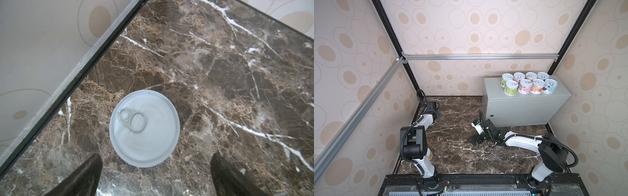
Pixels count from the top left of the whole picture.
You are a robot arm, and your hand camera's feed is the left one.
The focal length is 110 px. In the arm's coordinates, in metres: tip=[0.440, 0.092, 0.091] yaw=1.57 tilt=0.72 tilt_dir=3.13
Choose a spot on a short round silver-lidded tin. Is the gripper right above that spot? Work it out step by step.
Short round silver-lidded tin: at (144, 129)
Spot straight below the gripper: (154, 155)
Error right in the image ≈ -0.011 m
Error up in the image ≈ 0.025 m
Image right, in the arm's axes = (cos(yaw), sin(yaw)) = (cos(1.57), sin(1.57)) = (0.001, 1.000)
Image up, in the arm's axes = (-sin(yaw), cos(yaw)) = (-1.000, 0.001)
Move = error right × image right + error up × image up = -0.011 × (0.001, 1.000) + 0.025 × (-1.000, 0.001) = (-0.025, -0.011) m
Goal = tip + move = (0.440, 0.092) + (-0.025, -0.011) = (0.415, 0.081) m
Distance to move = √((-0.025)² + (-0.011)²) = 0.027 m
Lined up (within 0.02 m)? 0.027 ≥ 0.02, so no
